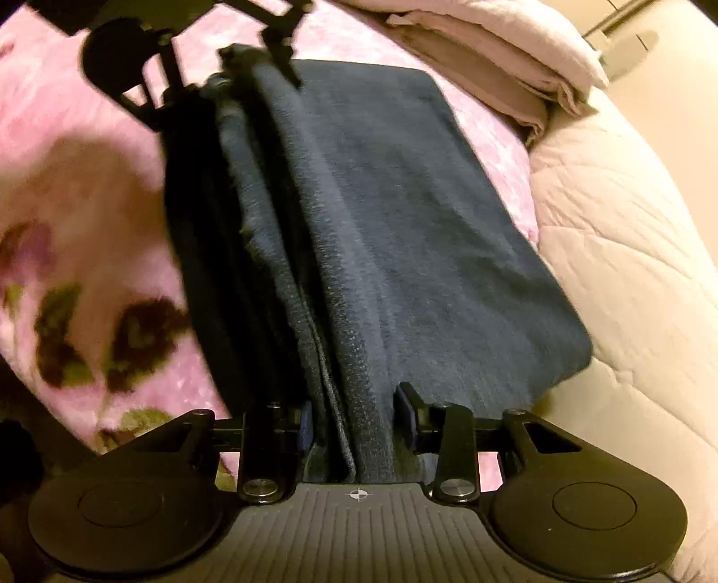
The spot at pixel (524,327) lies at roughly 247 mm from the camera.
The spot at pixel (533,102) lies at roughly 600 mm from the camera.
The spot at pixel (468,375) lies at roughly 193 mm from the camera.
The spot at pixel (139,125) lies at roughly 206 mm from the camera.
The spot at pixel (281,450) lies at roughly 72 mm from the camera.
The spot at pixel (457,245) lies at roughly 247 mm from the camera.
